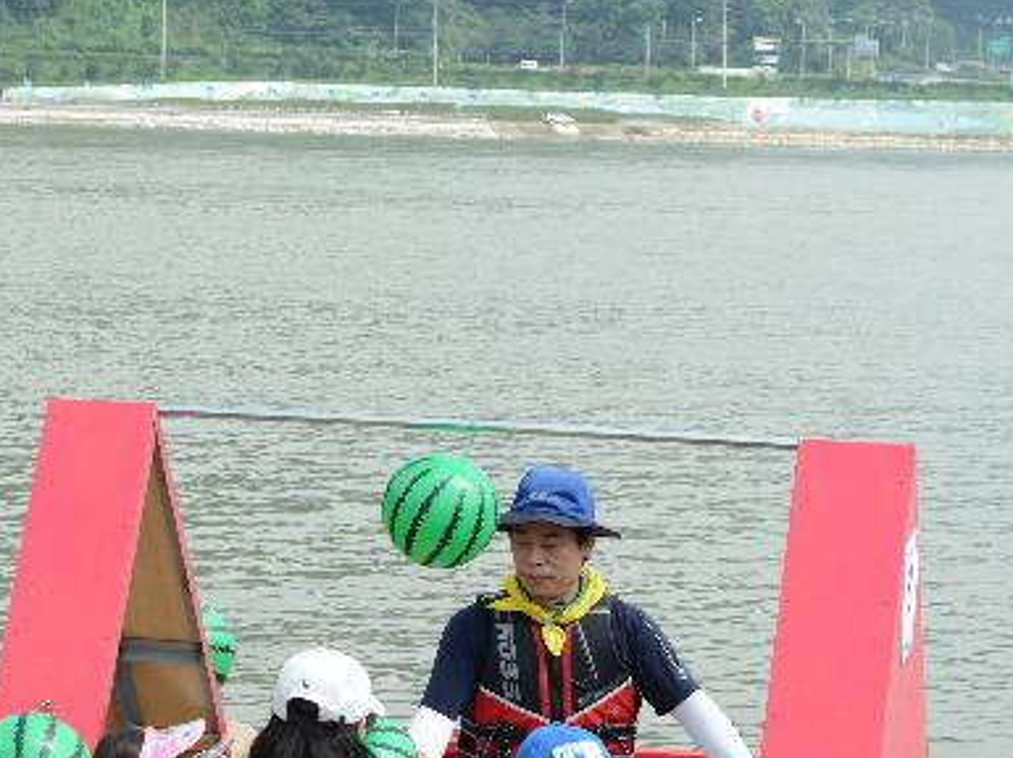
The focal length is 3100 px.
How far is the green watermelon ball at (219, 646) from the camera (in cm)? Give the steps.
Edge pixels: (209, 609), (222, 684)
Physical size ≈ 31.1 cm
Size in pixels = √((222 − 209)² + (684 − 609)²) = 76 px
Distance from the camera = focal length × physical size ÷ size in pixels = 3100 × 31.1 ÷ 76 = 1268.6 cm
